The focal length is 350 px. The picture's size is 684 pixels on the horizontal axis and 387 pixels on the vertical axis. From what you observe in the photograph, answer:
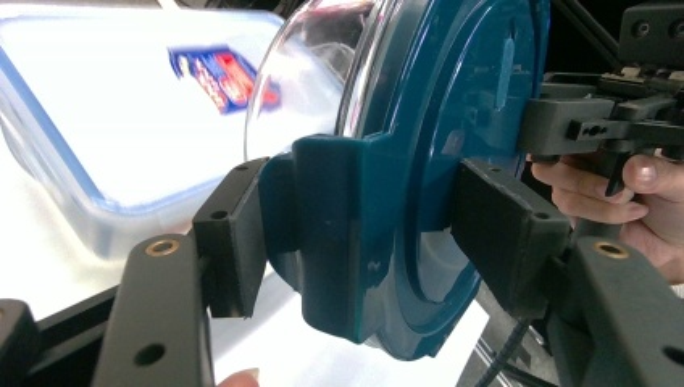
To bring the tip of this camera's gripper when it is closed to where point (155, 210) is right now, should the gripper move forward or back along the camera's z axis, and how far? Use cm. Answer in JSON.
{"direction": "forward", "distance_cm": 3.4}

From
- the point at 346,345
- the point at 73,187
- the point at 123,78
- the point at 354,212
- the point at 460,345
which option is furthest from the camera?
the point at 460,345

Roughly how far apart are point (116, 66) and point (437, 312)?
0.196 metres

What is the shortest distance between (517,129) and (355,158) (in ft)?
0.390

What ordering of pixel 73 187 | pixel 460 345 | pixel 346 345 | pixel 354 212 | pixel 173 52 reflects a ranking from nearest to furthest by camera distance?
1. pixel 354 212
2. pixel 73 187
3. pixel 173 52
4. pixel 346 345
5. pixel 460 345

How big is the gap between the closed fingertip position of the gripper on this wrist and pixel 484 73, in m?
0.062

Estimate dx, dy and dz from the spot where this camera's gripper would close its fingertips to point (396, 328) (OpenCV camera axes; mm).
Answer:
(9, 38, 5)

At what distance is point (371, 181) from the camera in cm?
8.5

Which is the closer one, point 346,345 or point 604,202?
point 604,202

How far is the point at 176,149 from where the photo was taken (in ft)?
0.550

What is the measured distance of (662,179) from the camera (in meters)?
0.168

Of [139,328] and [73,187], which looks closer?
[139,328]

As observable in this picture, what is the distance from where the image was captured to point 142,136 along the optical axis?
0.162m

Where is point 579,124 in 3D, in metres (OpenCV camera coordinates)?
(0.103, -0.030, 0.150)

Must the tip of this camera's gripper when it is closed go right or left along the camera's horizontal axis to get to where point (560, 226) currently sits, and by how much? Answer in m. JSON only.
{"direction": "right", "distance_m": 0.039}

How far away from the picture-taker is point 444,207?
0.117 m

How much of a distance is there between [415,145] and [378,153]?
1.6cm

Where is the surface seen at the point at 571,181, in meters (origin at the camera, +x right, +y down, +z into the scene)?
(0.139, -0.008, 0.210)

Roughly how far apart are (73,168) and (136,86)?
0.056m

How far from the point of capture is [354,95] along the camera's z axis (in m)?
0.090

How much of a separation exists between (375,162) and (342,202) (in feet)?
0.041

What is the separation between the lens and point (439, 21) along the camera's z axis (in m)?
0.088

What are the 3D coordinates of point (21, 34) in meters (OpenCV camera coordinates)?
(-0.144, -0.072, 0.157)

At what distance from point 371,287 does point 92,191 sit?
11.9 centimetres

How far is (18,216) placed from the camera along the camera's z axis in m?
0.288

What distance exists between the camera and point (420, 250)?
0.111 m

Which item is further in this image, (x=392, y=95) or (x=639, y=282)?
(x=392, y=95)
